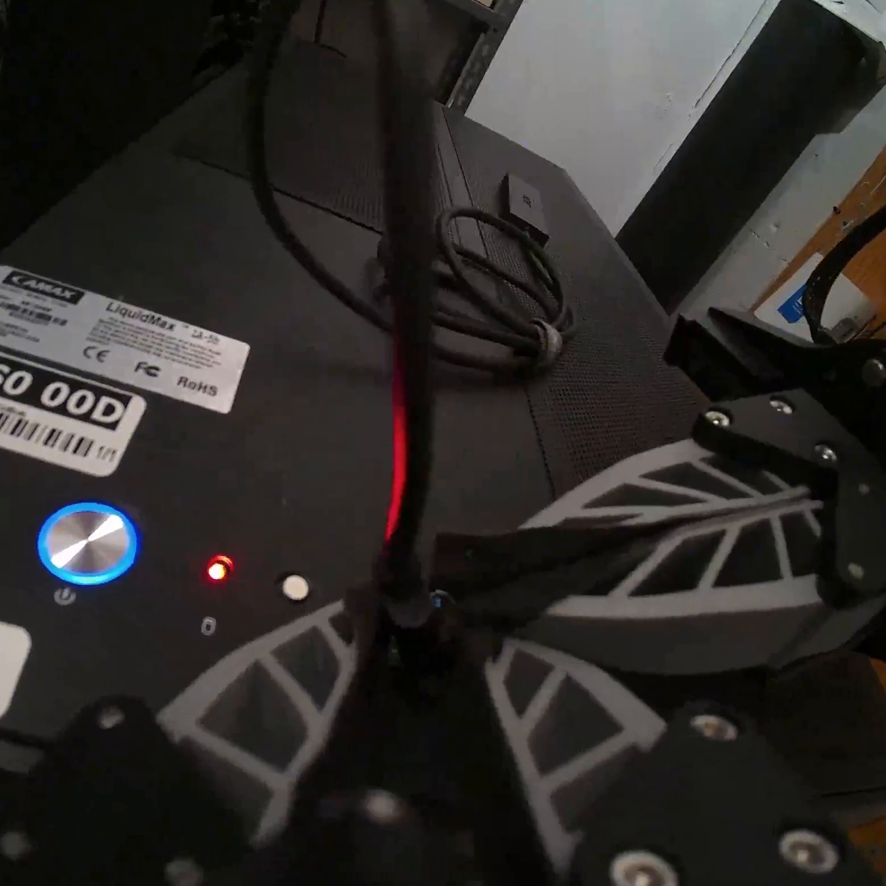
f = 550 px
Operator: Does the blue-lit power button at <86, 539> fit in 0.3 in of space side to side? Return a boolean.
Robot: False
